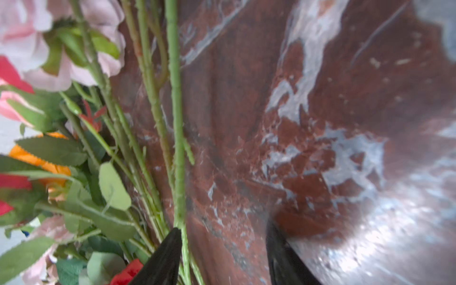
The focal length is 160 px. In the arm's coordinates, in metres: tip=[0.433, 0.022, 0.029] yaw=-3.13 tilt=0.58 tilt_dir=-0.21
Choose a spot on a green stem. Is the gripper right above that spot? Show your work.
Green stem: at (176, 124)
Going straight down, the gripper lands at: (233, 215)
Error right in the picture ≈ -0.041 m
Error up in the picture ≈ 0.054 m
Picture right, in the arm's axes = (cos(yaw), sin(yaw)) = (cos(-3.13), sin(-3.13)) = (-1.000, -0.012)
Picture up, in the arm's axes = (-sin(yaw), cos(yaw)) = (0.012, -1.000)
Move = error right * picture right + error up * picture up = -0.041 * (-1.000, -0.012) + 0.054 * (0.012, -1.000) = (0.042, -0.054) m
New position = tip + move = (0.433, 0.022) + (0.042, -0.054) = (0.475, -0.032) m
Distance to move = sqrt(0.042^2 + (-0.054)^2) = 0.068 m
Lined up (within 0.02 m)? 0.068 >= 0.02, so no
